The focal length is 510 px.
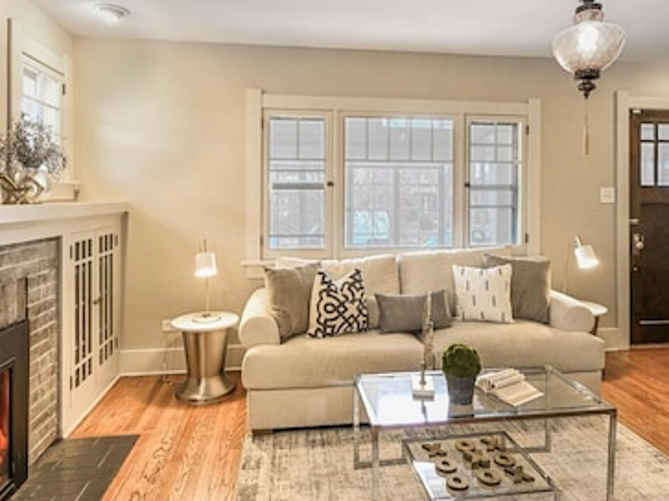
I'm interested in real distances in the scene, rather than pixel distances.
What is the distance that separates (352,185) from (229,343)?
1.56m

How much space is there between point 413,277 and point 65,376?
226 cm

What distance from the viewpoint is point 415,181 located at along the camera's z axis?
4037mm

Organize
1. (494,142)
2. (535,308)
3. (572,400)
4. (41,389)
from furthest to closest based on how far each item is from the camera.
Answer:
(494,142) → (535,308) → (41,389) → (572,400)

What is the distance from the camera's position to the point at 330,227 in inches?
157

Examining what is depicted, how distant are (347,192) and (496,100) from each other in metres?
1.47

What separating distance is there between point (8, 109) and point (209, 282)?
1.75 meters

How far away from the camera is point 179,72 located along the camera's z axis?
3781mm

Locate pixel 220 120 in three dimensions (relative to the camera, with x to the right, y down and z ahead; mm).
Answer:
(-871, -1009, 3848)

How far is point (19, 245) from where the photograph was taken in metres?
2.46

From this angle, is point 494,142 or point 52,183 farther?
point 494,142

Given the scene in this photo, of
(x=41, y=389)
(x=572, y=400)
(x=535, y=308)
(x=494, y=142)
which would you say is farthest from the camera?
(x=494, y=142)

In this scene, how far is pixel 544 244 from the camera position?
4.23 m

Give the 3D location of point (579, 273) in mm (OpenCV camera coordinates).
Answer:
(2090, 181, 4265)

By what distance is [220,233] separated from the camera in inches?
155

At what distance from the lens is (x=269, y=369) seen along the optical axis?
9.60 ft

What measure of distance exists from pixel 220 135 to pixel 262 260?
3.33 ft

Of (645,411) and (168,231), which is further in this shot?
(168,231)

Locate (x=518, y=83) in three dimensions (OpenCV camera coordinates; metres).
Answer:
(1.55, -1.41, 4.08)

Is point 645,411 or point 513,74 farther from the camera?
point 513,74

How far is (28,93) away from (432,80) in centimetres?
286

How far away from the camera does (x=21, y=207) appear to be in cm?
231

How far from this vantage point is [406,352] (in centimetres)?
301
